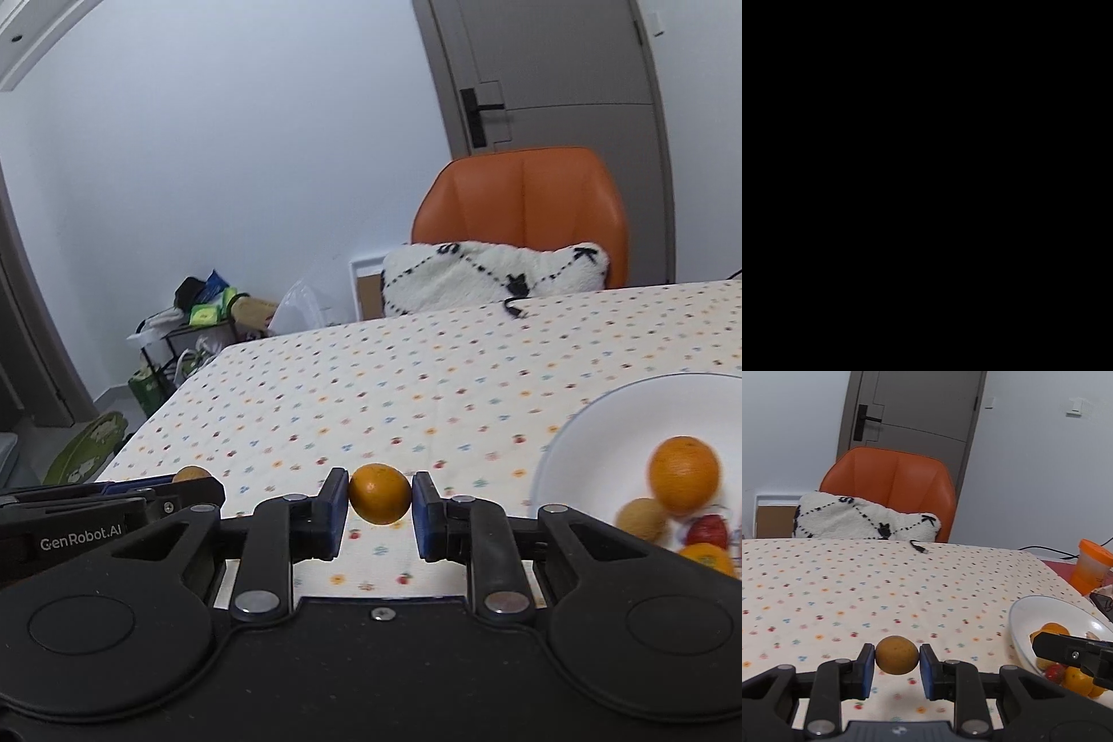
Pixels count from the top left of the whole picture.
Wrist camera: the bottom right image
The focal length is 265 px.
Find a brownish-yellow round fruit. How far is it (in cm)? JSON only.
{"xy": [897, 655], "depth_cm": 15.0}
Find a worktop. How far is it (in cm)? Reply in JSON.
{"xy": [830, 599], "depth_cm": 31.9}
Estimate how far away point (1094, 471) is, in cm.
78.5
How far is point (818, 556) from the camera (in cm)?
41.0
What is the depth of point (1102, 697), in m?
0.223
